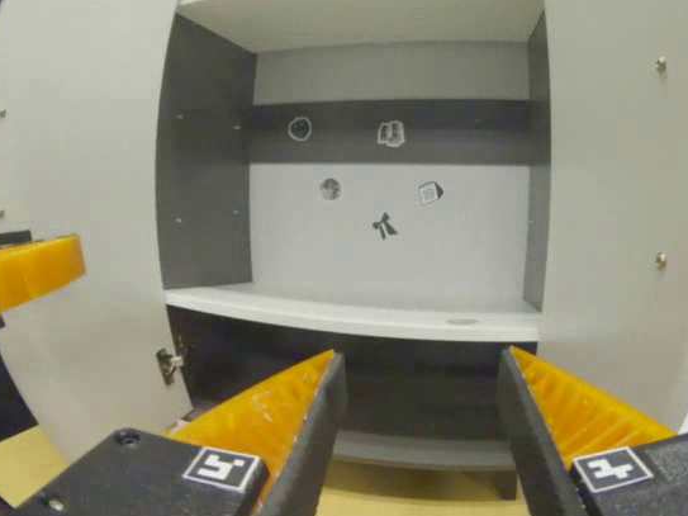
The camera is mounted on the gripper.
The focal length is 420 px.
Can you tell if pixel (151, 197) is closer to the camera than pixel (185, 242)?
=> yes
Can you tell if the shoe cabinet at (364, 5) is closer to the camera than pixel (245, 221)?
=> yes
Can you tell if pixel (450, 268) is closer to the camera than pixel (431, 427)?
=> no
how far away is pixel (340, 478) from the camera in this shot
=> 57.2 centimeters
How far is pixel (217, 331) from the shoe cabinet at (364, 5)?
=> 60.8 centimeters
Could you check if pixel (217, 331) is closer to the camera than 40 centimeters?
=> no
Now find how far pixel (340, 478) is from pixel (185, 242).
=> 47.8 centimeters
